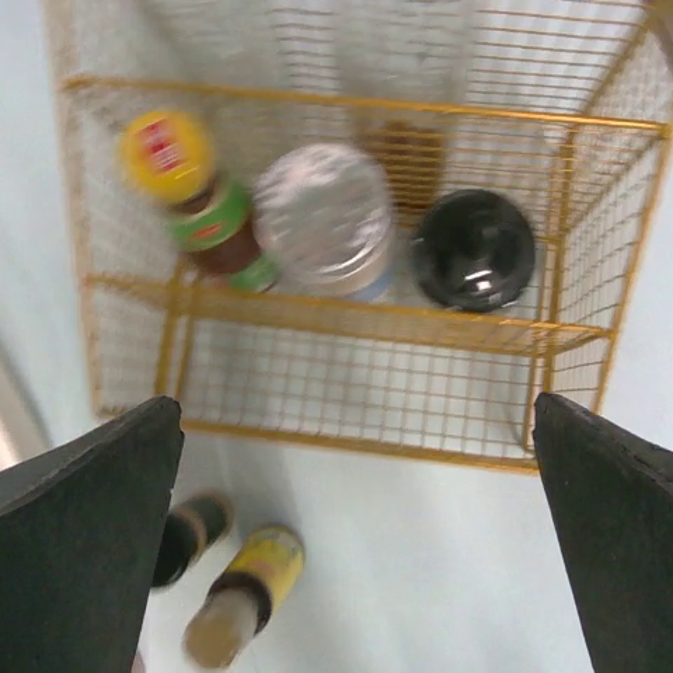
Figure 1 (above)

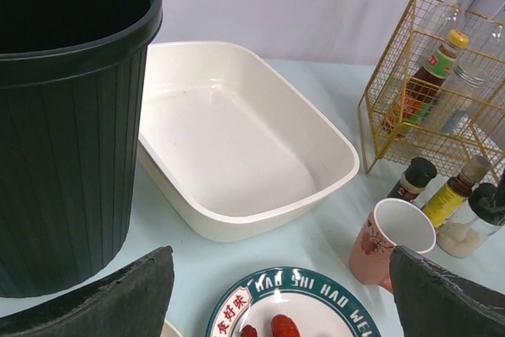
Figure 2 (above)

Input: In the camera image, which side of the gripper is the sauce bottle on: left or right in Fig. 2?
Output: Right.
